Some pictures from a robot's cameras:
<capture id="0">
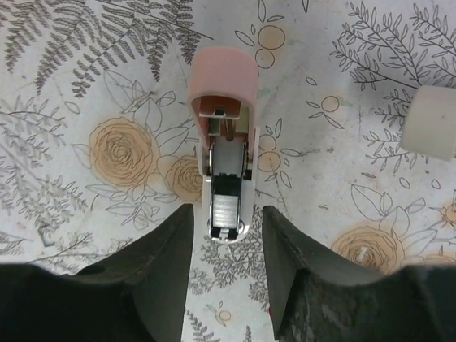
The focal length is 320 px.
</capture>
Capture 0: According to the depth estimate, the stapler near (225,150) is 14.7 centimeters from the camera.
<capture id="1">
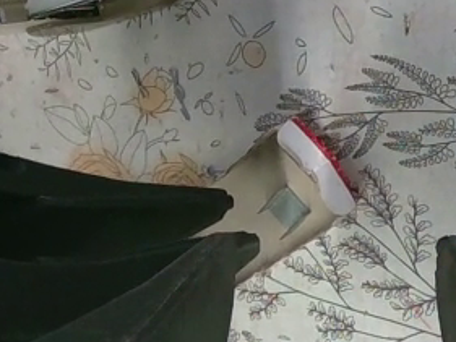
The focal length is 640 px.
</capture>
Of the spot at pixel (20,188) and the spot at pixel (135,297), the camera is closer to the spot at pixel (135,297).
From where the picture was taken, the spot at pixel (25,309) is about 12.9 centimeters away.
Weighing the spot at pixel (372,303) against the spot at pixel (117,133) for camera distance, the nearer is the spot at pixel (372,303).
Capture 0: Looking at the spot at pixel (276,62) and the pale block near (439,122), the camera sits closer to the pale block near (439,122).
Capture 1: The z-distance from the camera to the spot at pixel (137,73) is 25.2 centimeters.
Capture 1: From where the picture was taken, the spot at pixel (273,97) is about 22.1 centimeters away.
